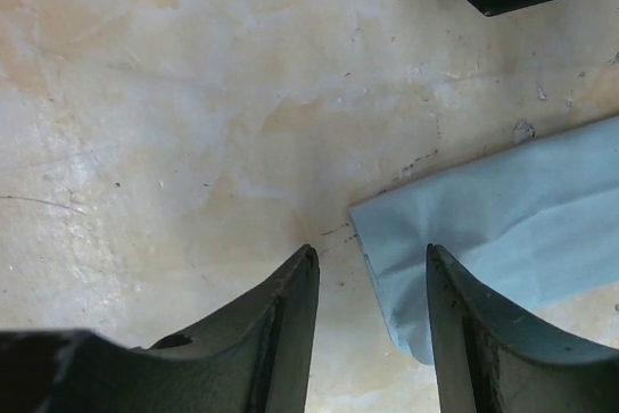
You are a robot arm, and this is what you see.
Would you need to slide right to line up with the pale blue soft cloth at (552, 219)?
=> Yes
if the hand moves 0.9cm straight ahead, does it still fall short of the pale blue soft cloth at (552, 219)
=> Yes
